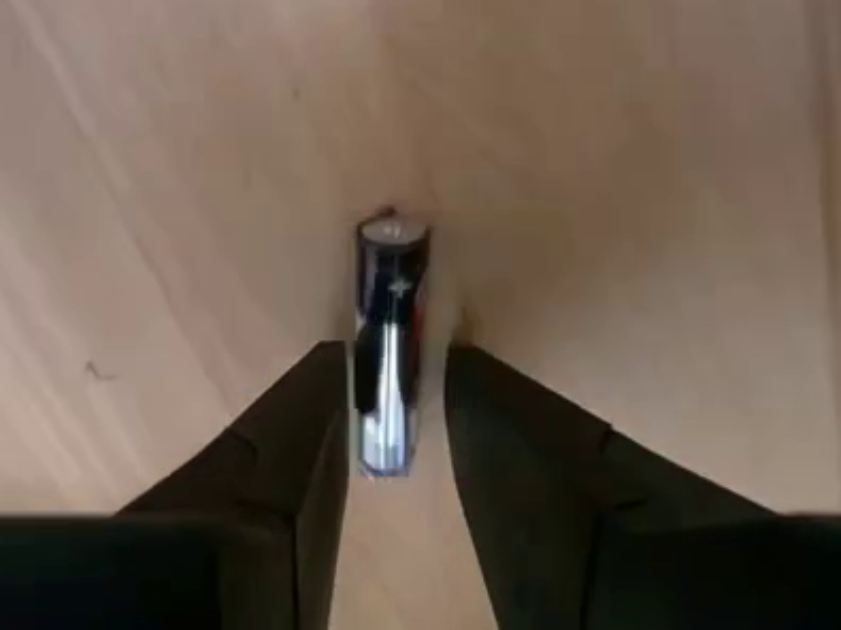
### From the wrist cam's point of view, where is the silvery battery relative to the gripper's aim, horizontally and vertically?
left 0.4cm / up 1.2cm

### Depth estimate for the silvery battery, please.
~10.0cm

